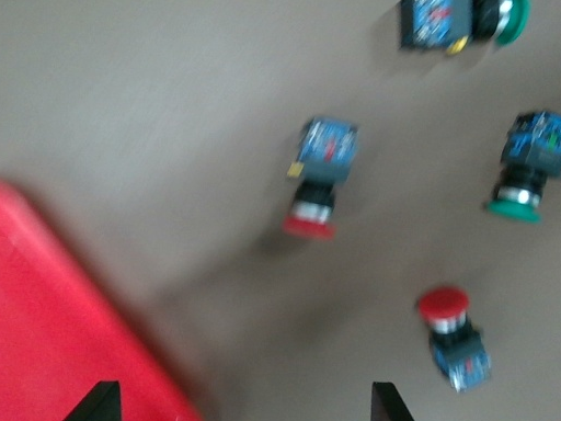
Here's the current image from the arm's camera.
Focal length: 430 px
**Question:** Figure out the distance from the fingertips to the red tray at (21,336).
**Answer:** 8.9 inches

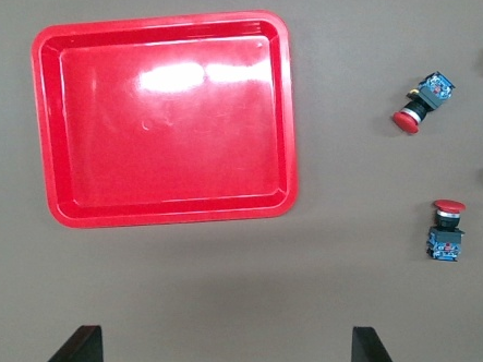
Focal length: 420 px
**Question:** Figure out the distance from the fingertips to the red tray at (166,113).
**Answer:** 17.5 inches

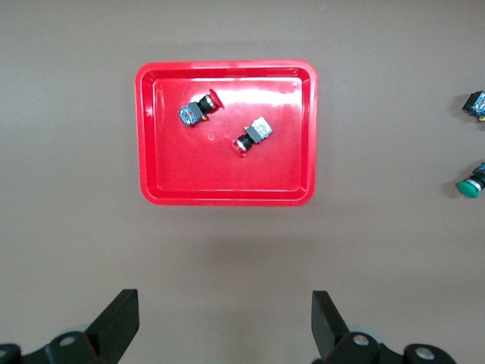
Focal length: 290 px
**Question:** Figure out the distance from the fingertips to the red tray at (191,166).
**Answer:** 17.2 inches

